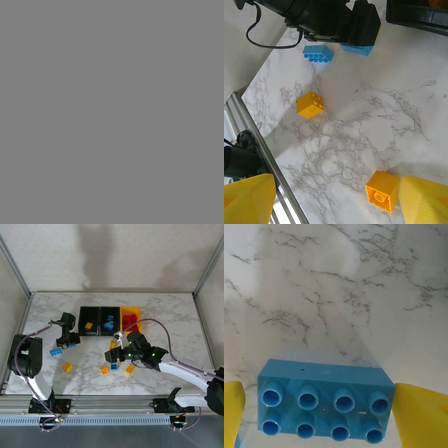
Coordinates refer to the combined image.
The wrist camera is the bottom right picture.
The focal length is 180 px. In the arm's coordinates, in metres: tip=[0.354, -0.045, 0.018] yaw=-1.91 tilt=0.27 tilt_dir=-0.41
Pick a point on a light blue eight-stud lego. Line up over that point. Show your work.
Light blue eight-stud lego: at (325, 406)
Spot straight below the gripper: (317, 392)
Error right in the picture: about 0.004 m
Error up in the picture: about 0.000 m
Picture right, in the arm's axes = (cos(yaw), sin(yaw)) = (cos(-1.91), sin(-1.91)) = (-0.333, -0.943)
Picture up, in the arm's axes = (-sin(yaw), cos(yaw)) = (0.943, -0.333)
Move = error right * picture right + error up * picture up = 0.004 * (-0.333, -0.943) + 0.000 * (0.943, -0.333) = (-0.001, -0.004) m
Goal = tip + move = (0.354, -0.045) + (-0.001, -0.004) = (0.353, -0.049) m
Distance to move = sqrt((-0.001)^2 + (-0.004)^2) = 0.004 m
Lined up already (within 0.02 m)? 0.004 < 0.02, so yes
